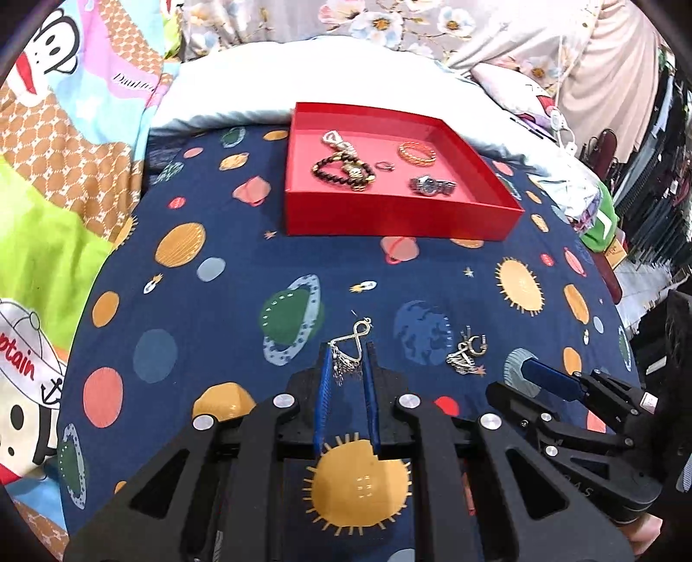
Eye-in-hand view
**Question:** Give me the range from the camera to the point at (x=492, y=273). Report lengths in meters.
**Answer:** 0.240 meters

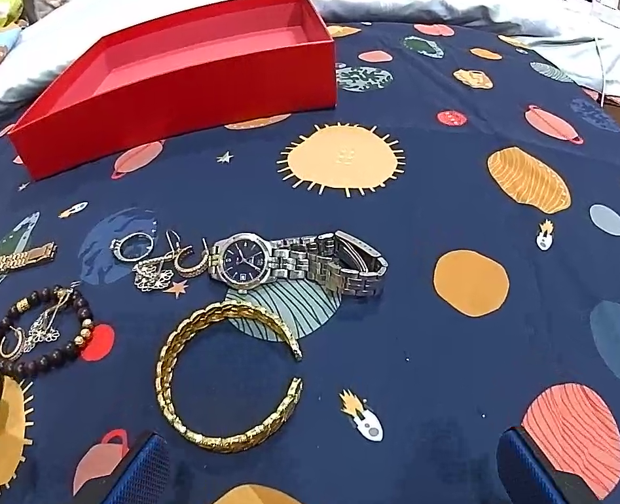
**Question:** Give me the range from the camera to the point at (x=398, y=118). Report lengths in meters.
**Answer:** 0.257 meters

